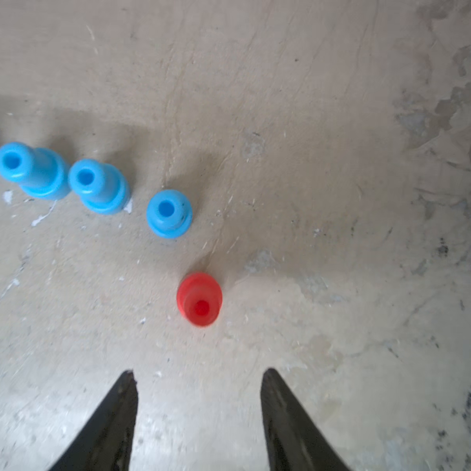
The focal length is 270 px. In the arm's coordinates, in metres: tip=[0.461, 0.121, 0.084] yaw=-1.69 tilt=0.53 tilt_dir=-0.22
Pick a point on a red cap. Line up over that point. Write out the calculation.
Red cap: pixel (200, 293)
Where the gripper would land: (191, 330)
Error right in the picture ≈ 0.002 m
Error up in the picture ≈ 0.026 m
Picture right, in the arm's axes = (cos(yaw), sin(yaw)) = (cos(-1.69), sin(-1.69)) = (-0.119, -0.993)
Picture up, in the arm's axes = (-sin(yaw), cos(yaw)) = (0.993, -0.119)
Move = error right × picture right + error up × picture up = 0.002 × (-0.119, -0.993) + 0.026 × (0.993, -0.119) = (0.026, -0.005) m
Goal = tip + move = (0.461, 0.121) + (0.026, -0.005) = (0.487, 0.116) m
Length of the move = √(0.026² + (-0.005)²) = 0.026 m
Lined up before moving (within 0.02 m)? 0.026 ≥ 0.02, so no
